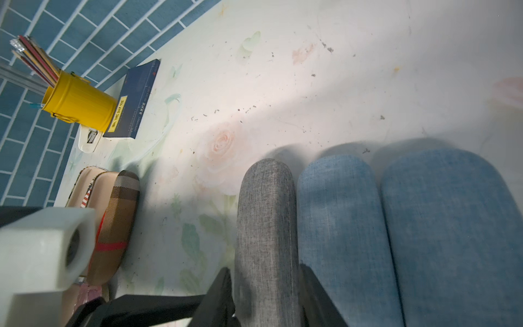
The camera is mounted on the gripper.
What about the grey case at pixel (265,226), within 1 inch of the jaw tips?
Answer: no
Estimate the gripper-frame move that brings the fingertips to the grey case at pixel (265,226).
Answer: right by 2 mm, down by 21 mm and forward by 54 mm
